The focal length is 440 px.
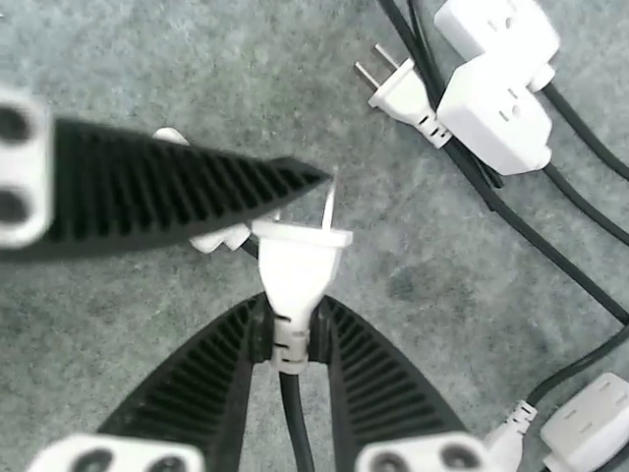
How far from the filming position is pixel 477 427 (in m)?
0.221

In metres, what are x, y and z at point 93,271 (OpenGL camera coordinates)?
(-0.102, -0.016, -0.197)

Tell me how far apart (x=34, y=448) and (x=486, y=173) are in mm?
245

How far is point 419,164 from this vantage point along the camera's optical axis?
20.5 cm

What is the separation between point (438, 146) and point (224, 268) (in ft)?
0.364

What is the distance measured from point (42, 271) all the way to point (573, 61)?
0.851 feet

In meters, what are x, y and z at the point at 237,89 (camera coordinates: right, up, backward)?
(-0.038, 0.064, -0.194)

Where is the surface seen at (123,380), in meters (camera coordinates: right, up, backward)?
(-0.092, -0.065, -0.203)

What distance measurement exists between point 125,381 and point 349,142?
0.149 metres

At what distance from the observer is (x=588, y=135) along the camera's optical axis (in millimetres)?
208

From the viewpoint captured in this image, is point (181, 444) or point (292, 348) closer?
point (181, 444)

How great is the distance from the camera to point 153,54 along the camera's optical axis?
0.622ft

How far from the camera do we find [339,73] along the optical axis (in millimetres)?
198

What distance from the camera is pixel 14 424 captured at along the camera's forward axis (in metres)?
0.201

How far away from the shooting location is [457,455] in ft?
0.241

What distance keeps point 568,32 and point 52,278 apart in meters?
0.259

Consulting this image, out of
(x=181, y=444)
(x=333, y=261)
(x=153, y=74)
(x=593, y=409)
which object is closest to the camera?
(x=181, y=444)

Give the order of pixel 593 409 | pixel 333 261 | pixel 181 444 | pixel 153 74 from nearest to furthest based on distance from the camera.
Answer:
pixel 181 444
pixel 333 261
pixel 153 74
pixel 593 409

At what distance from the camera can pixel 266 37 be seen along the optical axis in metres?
0.193

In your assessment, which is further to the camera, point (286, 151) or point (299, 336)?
point (286, 151)

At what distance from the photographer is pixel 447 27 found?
19.0cm

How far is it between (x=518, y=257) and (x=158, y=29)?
0.192 meters

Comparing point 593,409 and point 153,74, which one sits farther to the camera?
point 593,409
